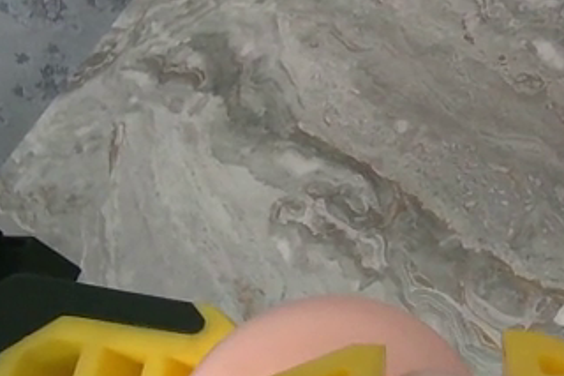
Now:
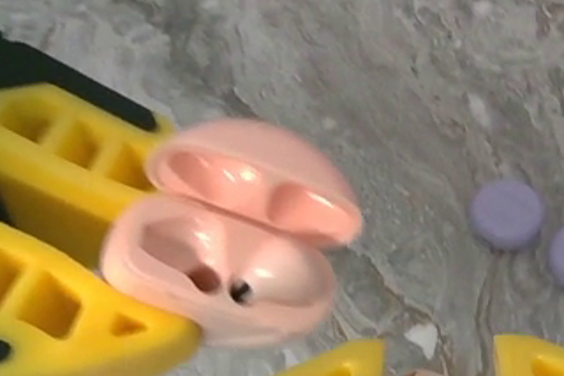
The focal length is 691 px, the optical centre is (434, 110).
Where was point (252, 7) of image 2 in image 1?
[288, 36]
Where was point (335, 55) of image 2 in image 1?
[384, 53]
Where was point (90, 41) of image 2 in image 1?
[152, 129]
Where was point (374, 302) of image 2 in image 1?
[511, 296]
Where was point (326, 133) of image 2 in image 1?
[403, 136]
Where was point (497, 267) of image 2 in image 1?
out of view
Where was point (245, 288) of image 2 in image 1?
out of view
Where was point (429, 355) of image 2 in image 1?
out of view
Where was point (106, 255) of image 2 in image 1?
out of view
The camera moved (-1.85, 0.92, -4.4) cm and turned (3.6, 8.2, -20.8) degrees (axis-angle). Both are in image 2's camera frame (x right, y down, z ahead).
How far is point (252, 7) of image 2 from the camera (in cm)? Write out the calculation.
In image 1: (288, 36)
Lens distortion: small
Corrected for the turn = (288, 36) rotated by (-3.6, -8.2, 20.8) degrees = (214, 10)
Parallax in x = 214 - 252 = -38 px
Pixels from centre = 214 - 434 = -220 px
Depth = (focal length × move right - pixels from centre × move ahead) / parallax = (691 × (-1.85) - (-220) × (-4.4)) / (-38) = (-1278.35 - 968) / (-38) = -2246.35 / (-38) = 59.1 cm
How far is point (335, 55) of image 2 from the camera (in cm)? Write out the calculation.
In image 1: (384, 53)
Lens distortion: small
Corrected for the turn = (384, 53) rotated by (-3.6, -8.2, 20.8) degrees = (302, 63)
Parallax in x = 302 - 335 = -33 px
Pixels from centre = 302 - 434 = -132 px
Depth = (focal length × move right - pixels from centre × move ahead) / parallax = (691 × (-1.85) - (-132) × (-4.4)) / (-33) = (-1278.35 - 580.8) / (-33) = -1859.15 / (-33) = 56.3 cm
